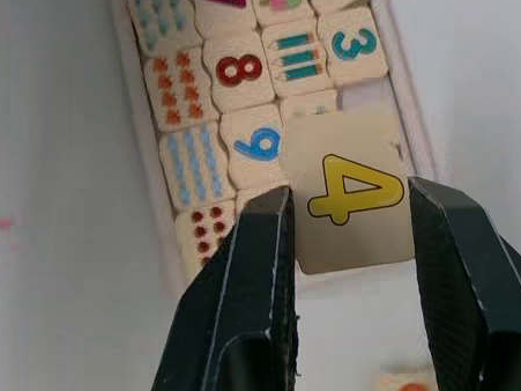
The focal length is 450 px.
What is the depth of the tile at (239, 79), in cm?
21.2
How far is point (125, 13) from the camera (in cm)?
20.7
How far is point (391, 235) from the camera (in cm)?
9.7
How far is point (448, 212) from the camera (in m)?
0.078
